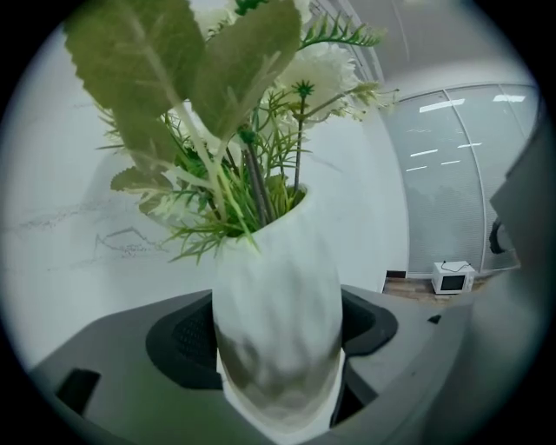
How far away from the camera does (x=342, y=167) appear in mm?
387

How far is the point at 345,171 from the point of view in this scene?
15.61 inches

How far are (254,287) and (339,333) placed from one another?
0.175ft

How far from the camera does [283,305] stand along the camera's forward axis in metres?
0.056

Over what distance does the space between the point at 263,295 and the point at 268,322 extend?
0.014m

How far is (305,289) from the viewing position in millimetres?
57

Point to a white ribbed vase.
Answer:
[278, 335]

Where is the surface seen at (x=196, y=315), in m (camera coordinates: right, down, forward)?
(-0.040, 0.045, 0.050)

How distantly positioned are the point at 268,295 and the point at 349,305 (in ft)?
0.146

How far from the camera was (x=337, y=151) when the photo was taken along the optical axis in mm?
381

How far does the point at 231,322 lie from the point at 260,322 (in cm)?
1.5

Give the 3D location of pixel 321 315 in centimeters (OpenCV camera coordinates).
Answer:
(2.1, 4.6, 5.5)

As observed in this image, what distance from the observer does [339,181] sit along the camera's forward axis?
346mm

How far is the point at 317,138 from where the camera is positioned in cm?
30.5

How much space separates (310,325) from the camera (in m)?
0.053
